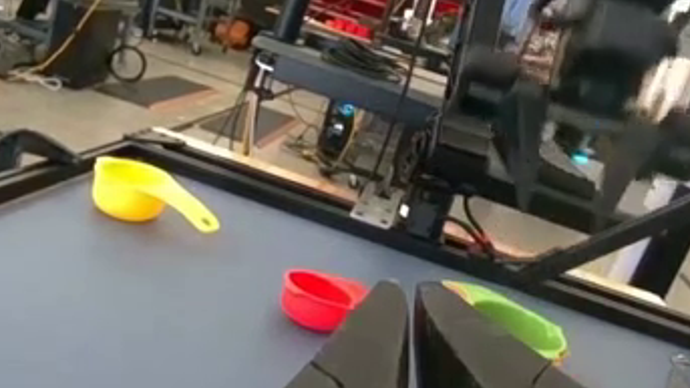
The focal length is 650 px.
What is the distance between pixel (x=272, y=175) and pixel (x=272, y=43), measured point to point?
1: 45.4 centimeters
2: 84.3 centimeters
1: 45.4 centimeters
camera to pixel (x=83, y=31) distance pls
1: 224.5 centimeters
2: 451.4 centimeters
2: 451.4 centimeters
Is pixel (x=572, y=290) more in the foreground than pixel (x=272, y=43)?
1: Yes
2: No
1: Yes
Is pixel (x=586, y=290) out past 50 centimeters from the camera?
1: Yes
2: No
1: Yes
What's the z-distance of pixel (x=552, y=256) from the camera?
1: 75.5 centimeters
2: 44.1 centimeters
1: 75.5 centimeters
